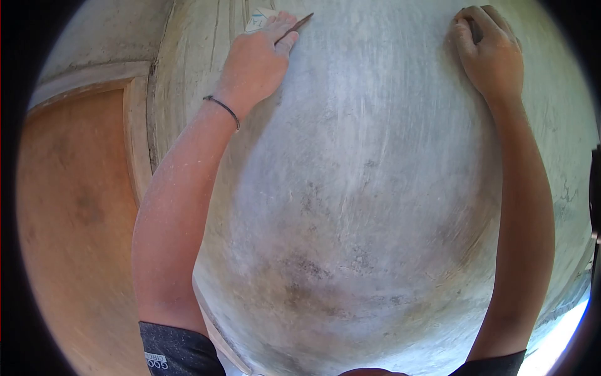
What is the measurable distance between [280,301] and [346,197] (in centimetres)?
29.4

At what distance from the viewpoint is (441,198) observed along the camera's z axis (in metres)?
0.19

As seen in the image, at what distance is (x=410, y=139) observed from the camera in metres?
0.18

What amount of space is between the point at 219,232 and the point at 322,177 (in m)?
0.26

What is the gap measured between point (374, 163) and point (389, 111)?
60 millimetres

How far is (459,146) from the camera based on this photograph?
160mm

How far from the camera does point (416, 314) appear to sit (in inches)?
10.10

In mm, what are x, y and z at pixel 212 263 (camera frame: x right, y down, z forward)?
(-251, 182, 422)

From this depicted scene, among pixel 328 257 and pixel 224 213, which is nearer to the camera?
pixel 328 257

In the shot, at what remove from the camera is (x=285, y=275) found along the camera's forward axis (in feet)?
1.09

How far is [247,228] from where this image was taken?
0.32 metres

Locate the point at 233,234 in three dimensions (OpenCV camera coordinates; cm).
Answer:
(-14.9, 8.1, 34.3)

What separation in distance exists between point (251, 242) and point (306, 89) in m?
0.27

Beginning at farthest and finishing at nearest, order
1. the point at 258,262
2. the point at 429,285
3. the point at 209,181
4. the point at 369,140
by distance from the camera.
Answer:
the point at 258,262
the point at 429,285
the point at 369,140
the point at 209,181

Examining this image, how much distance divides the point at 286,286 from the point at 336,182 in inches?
9.30

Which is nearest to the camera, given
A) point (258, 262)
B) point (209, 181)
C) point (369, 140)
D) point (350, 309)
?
point (209, 181)

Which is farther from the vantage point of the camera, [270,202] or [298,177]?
[270,202]

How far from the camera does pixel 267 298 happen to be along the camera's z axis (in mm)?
386

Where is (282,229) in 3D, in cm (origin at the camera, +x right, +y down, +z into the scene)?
(-4.4, 5.6, 28.9)

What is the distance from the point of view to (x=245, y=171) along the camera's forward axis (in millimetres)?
276

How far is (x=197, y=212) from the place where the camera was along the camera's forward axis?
14.8 cm

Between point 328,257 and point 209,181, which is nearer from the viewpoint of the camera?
point 209,181

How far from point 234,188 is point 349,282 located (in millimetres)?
242
